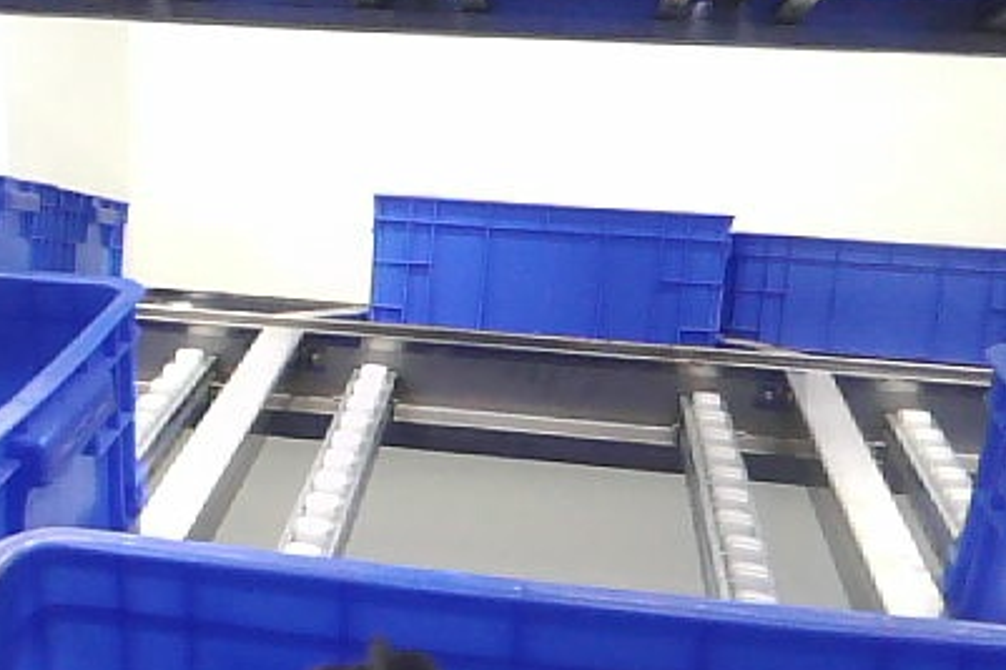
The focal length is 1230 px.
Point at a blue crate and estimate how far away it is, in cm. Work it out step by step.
Location: (550, 269)
Edge pixels: (375, 260), (723, 280)
Apparent size = sqrt((723 - 375)**2 + (280 - 260)**2) = 349 px
True size ~ 39.8 cm
Distance from the camera = focal length * true size / apparent size = 1230 * 39.8 / 349 = 140.3 cm
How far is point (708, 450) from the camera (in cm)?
98.7
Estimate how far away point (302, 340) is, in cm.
112.1
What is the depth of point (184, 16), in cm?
194.4
